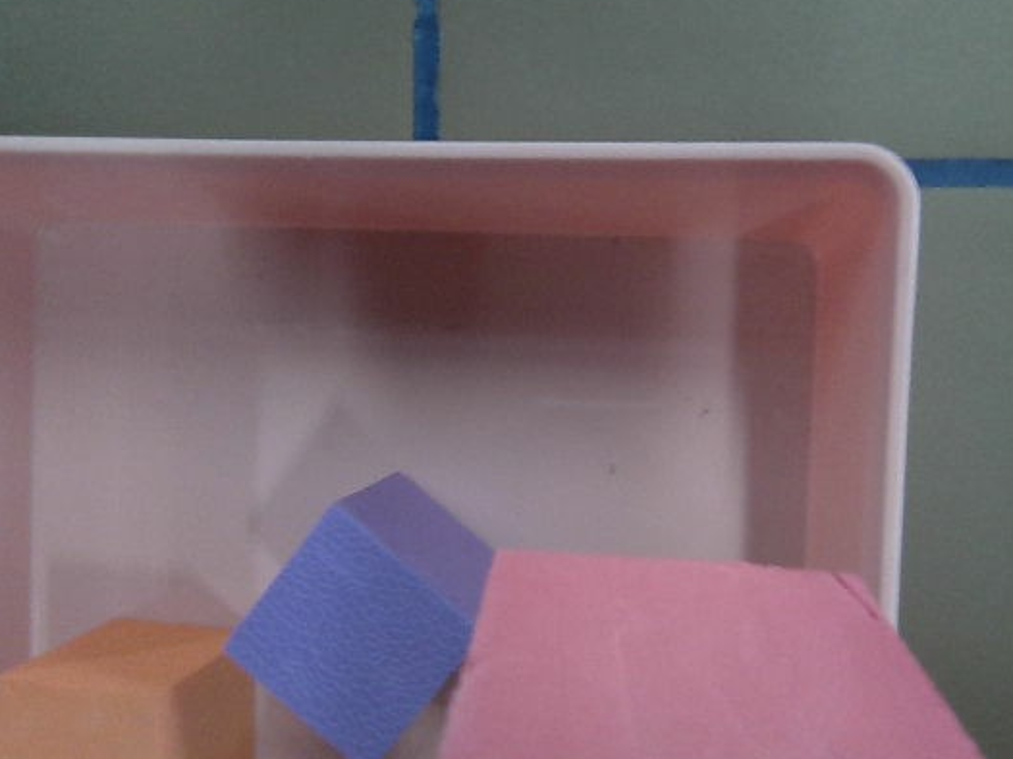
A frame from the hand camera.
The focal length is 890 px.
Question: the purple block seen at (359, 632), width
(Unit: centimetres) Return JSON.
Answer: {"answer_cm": 8.1}

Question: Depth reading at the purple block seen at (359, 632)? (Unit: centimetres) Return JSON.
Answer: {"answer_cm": 27.3}

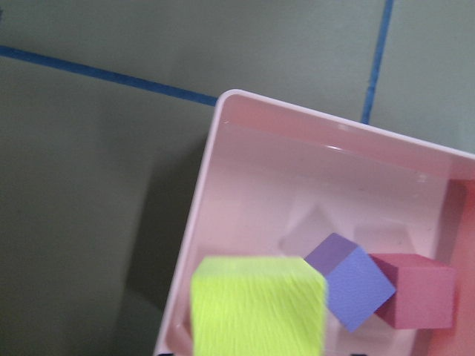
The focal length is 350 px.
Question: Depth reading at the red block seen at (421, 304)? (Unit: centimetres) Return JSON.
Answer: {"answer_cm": 34.3}

